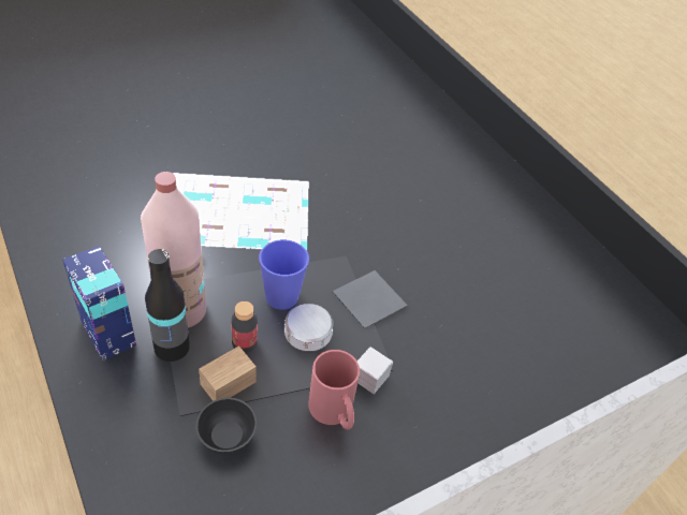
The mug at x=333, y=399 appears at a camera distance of 1044 millimetres.
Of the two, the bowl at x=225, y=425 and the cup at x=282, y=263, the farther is the cup.
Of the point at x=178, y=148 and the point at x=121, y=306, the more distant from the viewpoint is the point at x=178, y=148.
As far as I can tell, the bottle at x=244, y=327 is 1125 millimetres from the camera.
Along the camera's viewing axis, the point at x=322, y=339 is 1173 millimetres out.
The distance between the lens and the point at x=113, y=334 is 1111 millimetres.
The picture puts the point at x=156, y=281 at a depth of 1020 millimetres.
